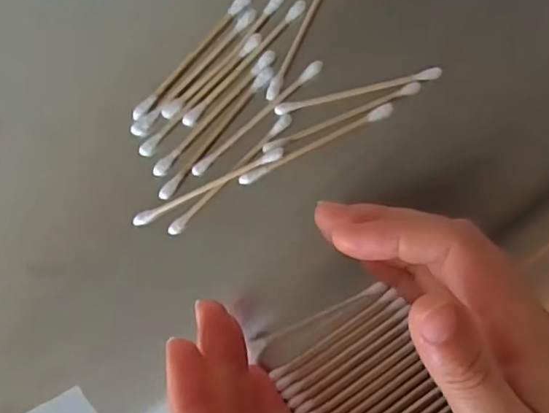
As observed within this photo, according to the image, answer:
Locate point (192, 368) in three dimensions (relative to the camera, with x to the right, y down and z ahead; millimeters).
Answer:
(-30, 60, 212)

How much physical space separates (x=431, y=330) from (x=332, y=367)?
0.099m

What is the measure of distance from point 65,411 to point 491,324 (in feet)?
0.650

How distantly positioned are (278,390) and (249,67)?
0.462 feet

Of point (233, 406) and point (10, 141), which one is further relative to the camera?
point (10, 141)

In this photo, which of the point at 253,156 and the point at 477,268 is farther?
the point at 253,156

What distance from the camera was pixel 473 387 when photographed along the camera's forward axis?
0.159 m

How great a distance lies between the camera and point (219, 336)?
22.5 cm

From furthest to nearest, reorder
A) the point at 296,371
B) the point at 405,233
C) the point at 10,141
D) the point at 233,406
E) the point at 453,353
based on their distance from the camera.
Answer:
the point at 10,141 → the point at 296,371 → the point at 233,406 → the point at 405,233 → the point at 453,353

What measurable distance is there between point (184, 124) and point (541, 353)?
0.173 meters

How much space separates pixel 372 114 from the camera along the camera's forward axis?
0.242 m

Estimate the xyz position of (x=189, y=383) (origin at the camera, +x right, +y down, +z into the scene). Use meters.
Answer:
(-0.030, 0.064, 0.209)

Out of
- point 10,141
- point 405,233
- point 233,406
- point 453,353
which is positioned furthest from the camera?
point 10,141

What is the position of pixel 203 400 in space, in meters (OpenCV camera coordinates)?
(-0.025, 0.071, 0.210)

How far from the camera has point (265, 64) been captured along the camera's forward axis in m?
0.251

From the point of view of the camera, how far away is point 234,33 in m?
0.254

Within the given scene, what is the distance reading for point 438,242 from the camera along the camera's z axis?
18.5 centimetres

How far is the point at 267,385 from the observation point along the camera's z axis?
0.243m

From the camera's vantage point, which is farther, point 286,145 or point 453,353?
point 286,145

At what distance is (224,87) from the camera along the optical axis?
0.839 feet

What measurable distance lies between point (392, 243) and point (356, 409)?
0.095m

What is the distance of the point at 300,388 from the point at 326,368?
0.046ft

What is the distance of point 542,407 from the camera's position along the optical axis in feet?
0.524
